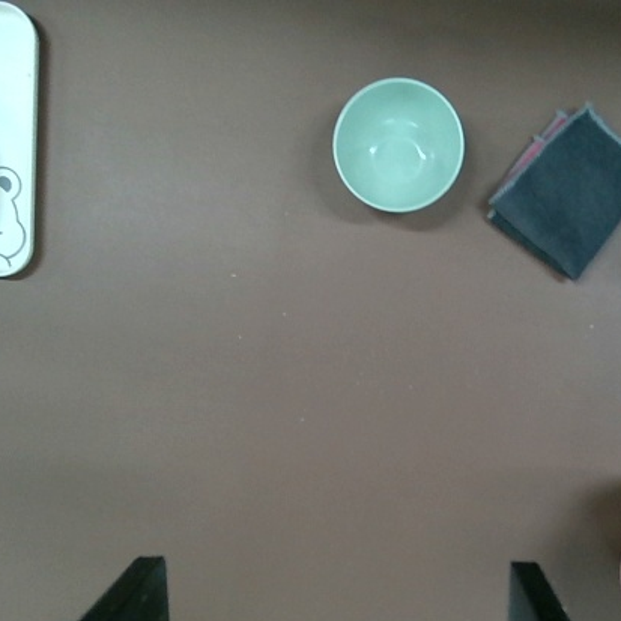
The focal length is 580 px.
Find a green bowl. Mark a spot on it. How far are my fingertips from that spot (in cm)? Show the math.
Where the fingertips would meet: at (342, 575), depth ~ 16.4 cm
Green bowl: at (399, 136), depth ~ 57.1 cm
Forward = object depth - fingertip depth = 57.1 - 16.4 = 40.7 cm
Right of the fingertips ~ 2.9 cm
Down from the fingertips ~ -28.4 cm
Straight-line distance = sqrt(forward**2 + right**2 + down**2) = sqrt(40.7**2 + 2.9**2 + (-28.4)**2) = 49.7 cm
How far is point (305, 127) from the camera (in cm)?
58.6
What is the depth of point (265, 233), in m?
0.60
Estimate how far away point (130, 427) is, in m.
0.62
